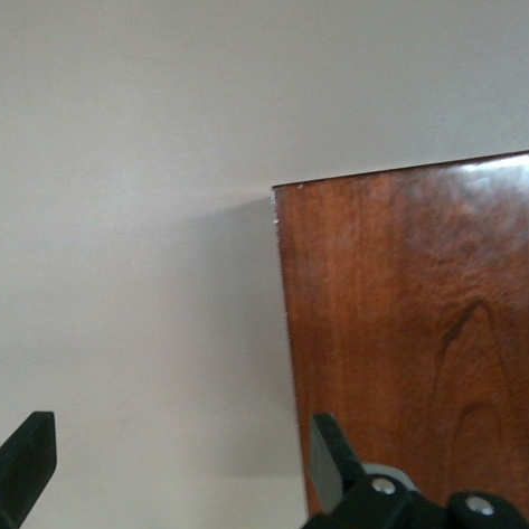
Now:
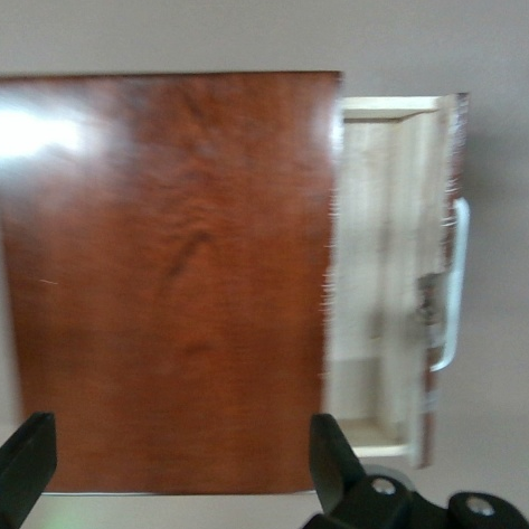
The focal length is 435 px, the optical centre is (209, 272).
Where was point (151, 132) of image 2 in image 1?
[424, 215]
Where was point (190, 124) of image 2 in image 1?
[462, 204]
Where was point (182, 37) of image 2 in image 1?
[379, 110]
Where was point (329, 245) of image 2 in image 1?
out of view
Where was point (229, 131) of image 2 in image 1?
[501, 206]
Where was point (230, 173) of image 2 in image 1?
[504, 243]
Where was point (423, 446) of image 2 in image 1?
out of view
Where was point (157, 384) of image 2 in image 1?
[436, 441]
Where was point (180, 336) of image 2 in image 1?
[459, 395]
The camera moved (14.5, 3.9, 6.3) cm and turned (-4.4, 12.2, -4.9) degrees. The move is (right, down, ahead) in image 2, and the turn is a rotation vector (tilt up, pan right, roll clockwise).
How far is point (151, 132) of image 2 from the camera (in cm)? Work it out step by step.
In image 1: (424, 215)
Lens distortion: small
Corrected for the turn = (424, 215) rotated by (4.4, -12.2, 4.9) degrees = (325, 200)
Disparity in x = 325 - 151 = 174 px
Pixels from centre = 325 - 209 = 116 px
Depth = (focal length × move right - pixels from centre × move ahead) / disparity = (435 × 14.5 - 116 × 6.3) / 174 = (6307.5 - 730.8) / 174 = 5576.7 / 174 = 32.0 cm
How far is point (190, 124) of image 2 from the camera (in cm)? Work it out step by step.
In image 1: (462, 204)
Lens distortion: small
Corrected for the turn = (462, 204) rotated by (4.4, -12.2, 4.9) degrees = (358, 194)
Disparity in x = 358 - 190 = 168 px
Pixels from centre = 358 - 209 = 149 px
Depth = (focal length × move right - pixels from centre × move ahead) / disparity = (435 × 14.5 - 149 × 6.3) / 168 = (6307.5 - 938.7) / 168 = 5368.8 / 168 = 32.0 cm
